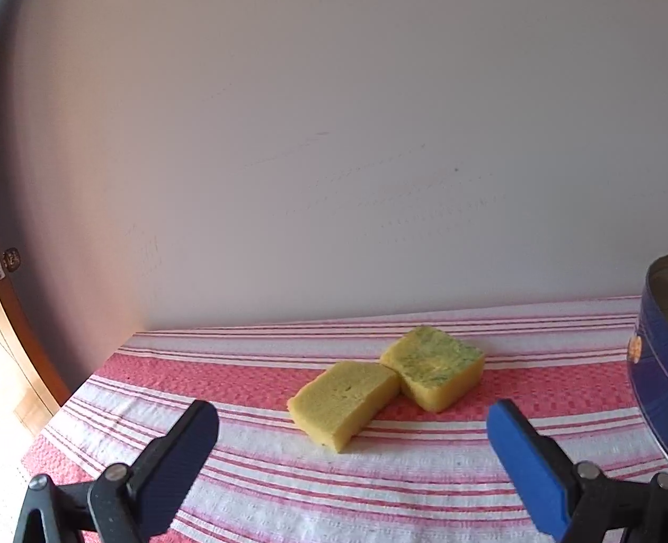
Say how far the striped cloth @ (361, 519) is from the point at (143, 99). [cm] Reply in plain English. The direct distance between the striped cloth @ (361, 519) and the point at (143, 99) works out to 46.5 centimeters.
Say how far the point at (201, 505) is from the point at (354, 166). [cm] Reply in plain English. The direct distance between the point at (201, 505) and the point at (354, 166) works out to 30.3 centimeters.
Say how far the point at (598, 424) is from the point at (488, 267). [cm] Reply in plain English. The direct distance between the point at (598, 424) and the point at (488, 267) works out to 17.8 centimeters.
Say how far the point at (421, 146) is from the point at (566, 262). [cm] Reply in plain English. The direct distance between the point at (421, 146) and the point at (566, 262) works out to 18.0 centimeters.
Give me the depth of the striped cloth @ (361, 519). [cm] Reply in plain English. The distance between the lens and the striped cloth @ (361, 519) is 14.8 centimeters.
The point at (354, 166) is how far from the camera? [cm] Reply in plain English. The camera's distance to the point at (354, 166) comes out to 28.6 centimeters.
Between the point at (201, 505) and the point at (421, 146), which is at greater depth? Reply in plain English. In terms of distance to the camera, between the point at (201, 505) and the point at (421, 146) the larger belongs to the point at (421, 146).
